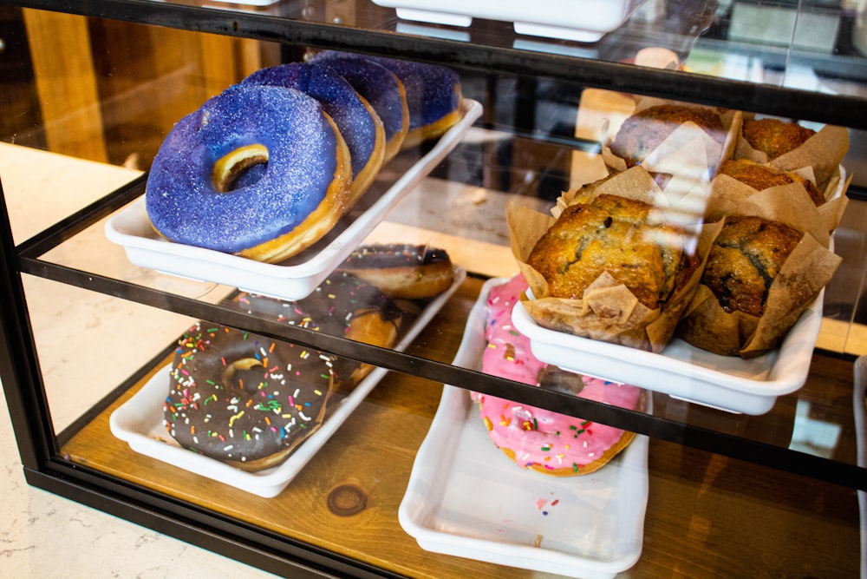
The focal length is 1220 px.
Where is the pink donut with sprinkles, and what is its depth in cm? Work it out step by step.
Location: (539, 424)
Opposite edges: (487, 302), (595, 469)
Span in the image = sqrt((595 - 487)**2 + (469 - 302)**2) = 199 px
Actual span ~ 10.6 cm
Depth = focal length * actual span / span in the image = 1220 * 10.6 / 199 = 65.0 cm
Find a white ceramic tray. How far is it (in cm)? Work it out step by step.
Location: (274, 273)
Opposite edges: (133, 263), (479, 115)
Span in the image = sqrt((479 - 133)**2 + (263 - 115)**2) = 376 px
Actual span ~ 18.3 cm
Depth = focal length * actual span / span in the image = 1220 * 18.3 / 376 = 59.4 cm
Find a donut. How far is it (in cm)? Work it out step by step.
Location: (263, 193)
Opposite edges: (145, 198), (348, 153)
Span in the image = sqrt((348 - 145)**2 + (198 - 153)**2) = 208 px
Actual span ~ 9.9 cm
Depth = focal length * actual span / span in the image = 1220 * 9.9 / 208 = 58.1 cm
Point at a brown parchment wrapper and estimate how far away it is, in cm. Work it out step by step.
Location: (605, 292)
Opposite edges: (510, 234), (683, 309)
Span in the image = sqrt((683 - 510)**2 + (309 - 234)**2) = 189 px
Actual span ~ 8.3 cm
Depth = focal length * actual span / span in the image = 1220 * 8.3 / 189 = 53.6 cm
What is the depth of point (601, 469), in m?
0.663
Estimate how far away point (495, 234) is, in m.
0.671
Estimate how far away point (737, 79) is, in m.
0.469
